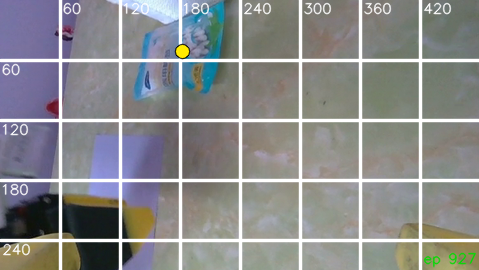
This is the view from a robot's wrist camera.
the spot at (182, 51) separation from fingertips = 27.3 centimeters
